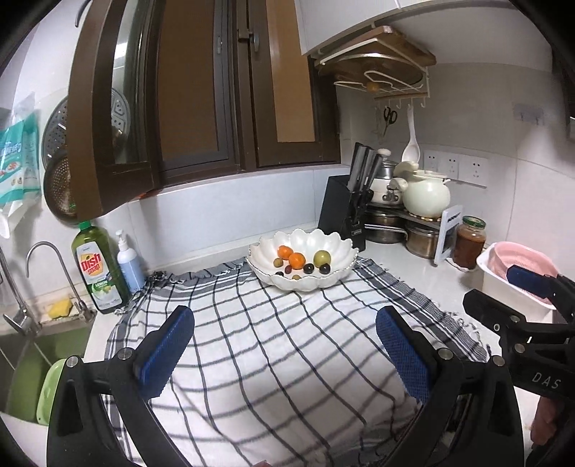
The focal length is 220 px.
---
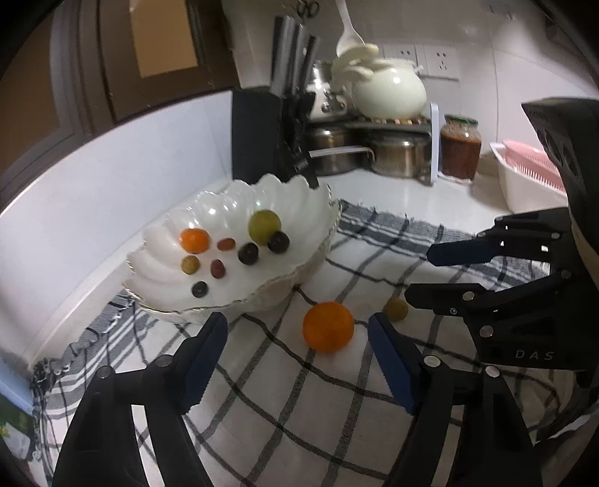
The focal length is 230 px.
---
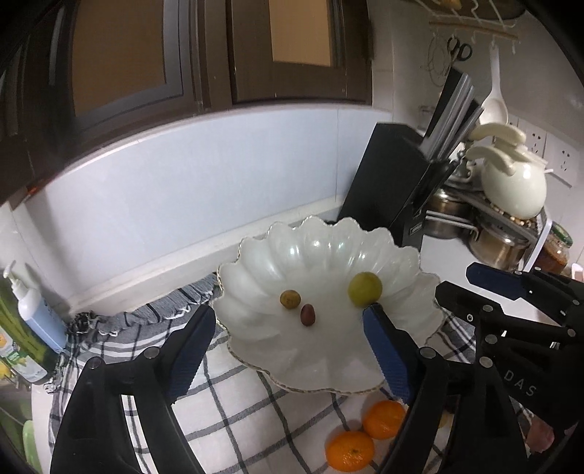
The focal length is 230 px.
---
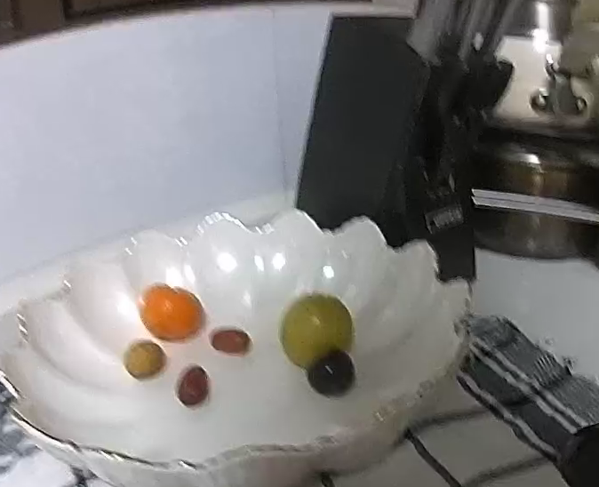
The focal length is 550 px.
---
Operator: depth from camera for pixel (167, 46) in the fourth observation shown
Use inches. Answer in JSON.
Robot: {"value_in": 17.8}
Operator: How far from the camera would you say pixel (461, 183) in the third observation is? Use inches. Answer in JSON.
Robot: {"value_in": 13.9}
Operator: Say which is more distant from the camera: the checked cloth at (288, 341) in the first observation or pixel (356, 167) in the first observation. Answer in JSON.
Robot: {"value": "pixel (356, 167) in the first observation"}
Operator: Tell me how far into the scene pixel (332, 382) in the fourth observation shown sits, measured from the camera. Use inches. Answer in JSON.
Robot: {"value_in": 12.5}
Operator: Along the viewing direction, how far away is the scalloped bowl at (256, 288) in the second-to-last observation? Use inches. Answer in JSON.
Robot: {"value_in": 12.6}
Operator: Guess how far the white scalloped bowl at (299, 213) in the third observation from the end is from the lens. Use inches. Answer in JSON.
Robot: {"value_in": 13.2}
